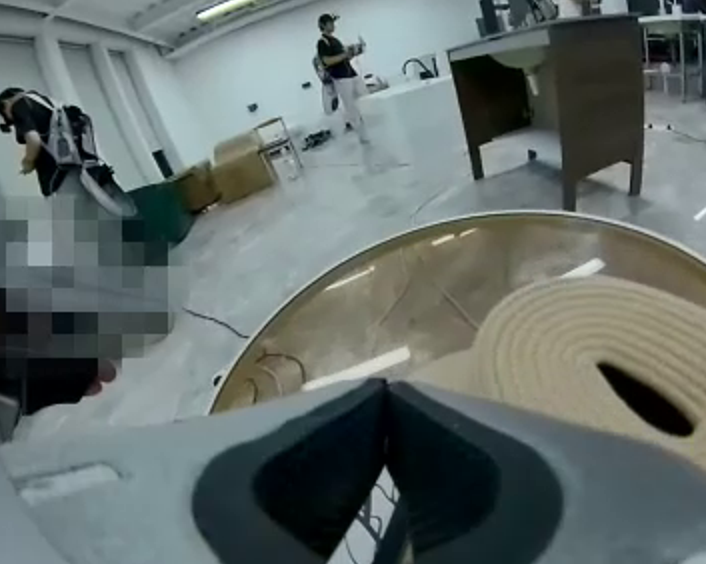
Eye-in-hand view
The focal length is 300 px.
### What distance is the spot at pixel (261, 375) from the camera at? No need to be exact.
0.4 m

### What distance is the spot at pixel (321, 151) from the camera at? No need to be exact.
4.1 m

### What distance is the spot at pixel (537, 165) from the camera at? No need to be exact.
1.5 m

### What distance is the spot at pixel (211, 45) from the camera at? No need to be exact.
3.9 m

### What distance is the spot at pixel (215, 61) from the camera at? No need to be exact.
4.1 m

